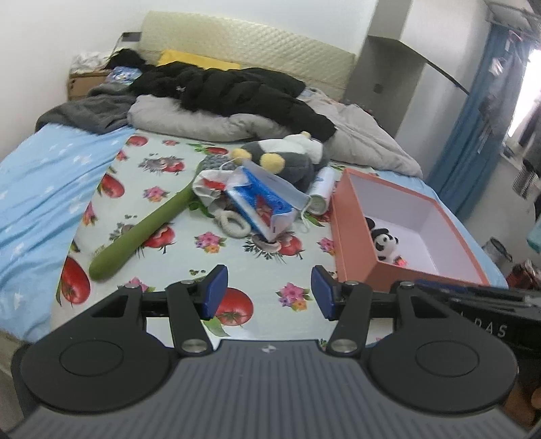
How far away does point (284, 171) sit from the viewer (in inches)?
23.52

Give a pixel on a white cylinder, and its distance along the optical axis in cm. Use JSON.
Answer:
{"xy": [321, 191], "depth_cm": 61.8}

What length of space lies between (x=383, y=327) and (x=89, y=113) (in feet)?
3.46

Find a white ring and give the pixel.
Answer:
(235,225)

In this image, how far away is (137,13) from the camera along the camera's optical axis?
4.520ft

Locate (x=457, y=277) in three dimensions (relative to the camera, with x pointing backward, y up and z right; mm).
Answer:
(-461, -154, 442)

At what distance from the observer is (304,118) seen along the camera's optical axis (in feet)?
2.65

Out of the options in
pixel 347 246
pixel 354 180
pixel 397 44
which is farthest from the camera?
pixel 397 44

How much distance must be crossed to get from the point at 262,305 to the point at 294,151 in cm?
40.7

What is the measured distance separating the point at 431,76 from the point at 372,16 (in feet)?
2.52

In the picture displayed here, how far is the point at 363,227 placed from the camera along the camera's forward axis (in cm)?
41.6

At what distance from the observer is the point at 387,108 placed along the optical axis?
82.53 inches

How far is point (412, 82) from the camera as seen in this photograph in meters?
1.75

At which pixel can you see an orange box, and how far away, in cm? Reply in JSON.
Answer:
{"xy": [353, 243], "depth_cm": 44.0}

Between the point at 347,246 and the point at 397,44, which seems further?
the point at 397,44

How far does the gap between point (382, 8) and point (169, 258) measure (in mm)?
2463

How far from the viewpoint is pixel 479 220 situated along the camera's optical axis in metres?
1.90

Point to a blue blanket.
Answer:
(41, 182)

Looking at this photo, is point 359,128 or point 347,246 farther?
point 359,128

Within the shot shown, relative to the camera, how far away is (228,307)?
358mm

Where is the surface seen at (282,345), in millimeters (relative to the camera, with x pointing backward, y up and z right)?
(-61, -36, 3)

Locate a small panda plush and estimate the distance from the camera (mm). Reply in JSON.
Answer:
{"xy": [385, 245], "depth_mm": 506}

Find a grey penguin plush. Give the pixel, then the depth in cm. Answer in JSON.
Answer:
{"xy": [287, 157], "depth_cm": 60.4}
